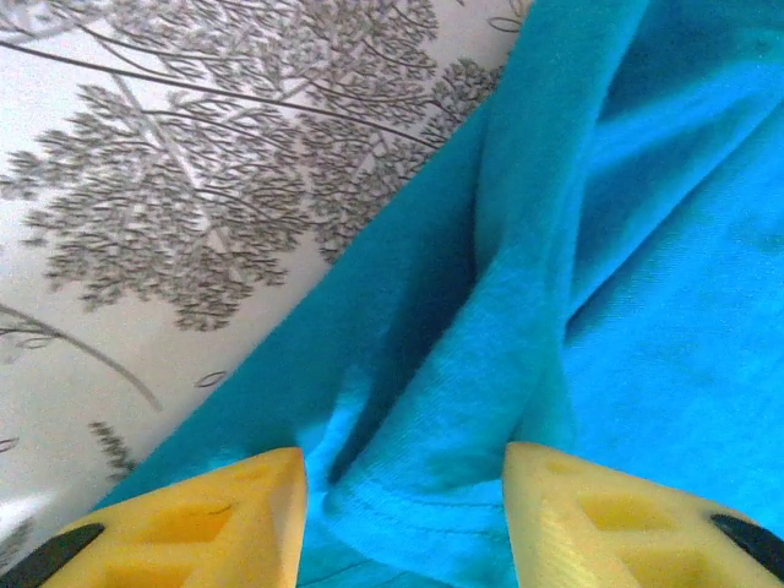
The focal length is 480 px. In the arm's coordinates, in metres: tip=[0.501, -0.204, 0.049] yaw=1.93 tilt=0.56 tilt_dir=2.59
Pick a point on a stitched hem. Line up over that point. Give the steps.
Stitched hem: pixel (441, 490)
Going straight down, the gripper lands at: (405, 469)
Offset right in the image ≈ 0.007 m
Offset up in the image ≈ -0.005 m
Image right, in the arm's axes = (cos(yaw), sin(yaw)) = (cos(1.93), sin(1.93)) = (-0.352, 0.936)
Image up, in the arm's axes = (-sin(yaw), cos(yaw)) = (-0.936, -0.352)
Move = offset right × image right + offset up × image up = 0.007 × (-0.352, 0.936) + (-0.005) × (-0.936, -0.352) = (0.002, 0.008) m
Goal = tip + move = (0.501, -0.204) + (0.002, 0.008) = (0.503, -0.196) m
Distance to move = √(0.002² + 0.008²) = 0.008 m
Lined up already (within 0.02 m)? 0.008 < 0.02, so yes
